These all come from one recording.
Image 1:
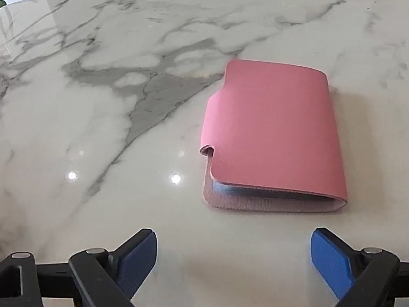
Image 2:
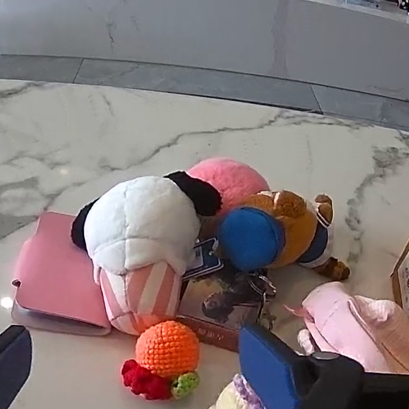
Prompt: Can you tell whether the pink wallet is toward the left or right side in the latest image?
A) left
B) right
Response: A

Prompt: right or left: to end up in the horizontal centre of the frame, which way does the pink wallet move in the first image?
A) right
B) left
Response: B

